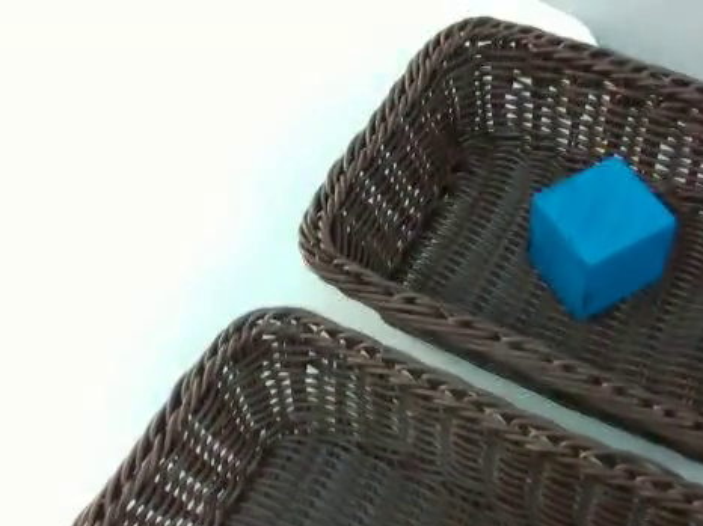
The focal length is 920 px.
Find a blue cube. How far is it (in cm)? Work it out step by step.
Position in the image: (602, 232)
Edge pixels: (539, 269), (660, 201)
Apparent size = √((660 - 539)² + (269 - 201)²) = 139 px
Actual size ≈ 6.7 cm
Distance from the camera = focal length · actual size / apparent size = 920 · 6.7 / 139 = 44.3 cm
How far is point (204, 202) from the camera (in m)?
0.554
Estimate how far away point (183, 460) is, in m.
0.424
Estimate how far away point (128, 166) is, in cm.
57.3
